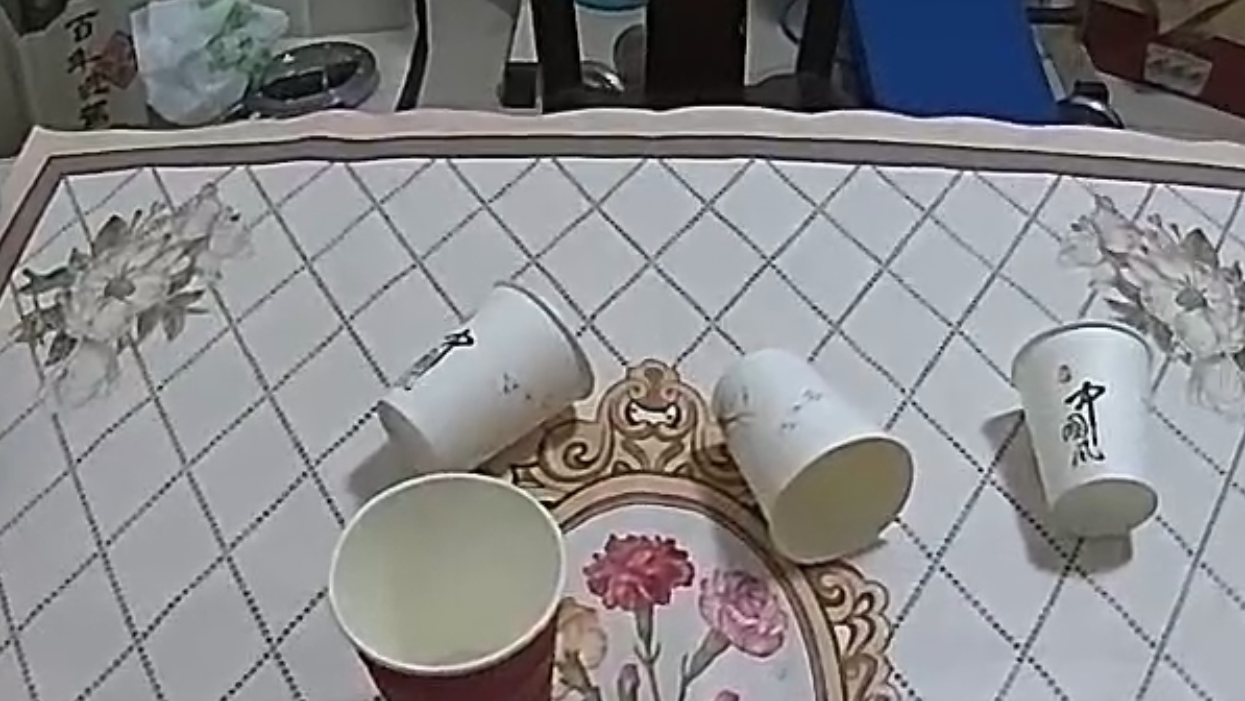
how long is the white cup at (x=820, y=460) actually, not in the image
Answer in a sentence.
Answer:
The object referred to as the white cup at (x=820, y=460) is roughly 10.2cm long.
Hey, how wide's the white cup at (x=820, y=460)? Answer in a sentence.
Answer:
The physical width of the white cup at (x=820, y=460) comes out to 6.2cm.
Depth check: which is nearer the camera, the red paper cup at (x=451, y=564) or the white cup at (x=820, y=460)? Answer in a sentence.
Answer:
In the comparison between the red paper cup at (x=451, y=564) and the white cup at (x=820, y=460), the closer to the camera is the red paper cup.
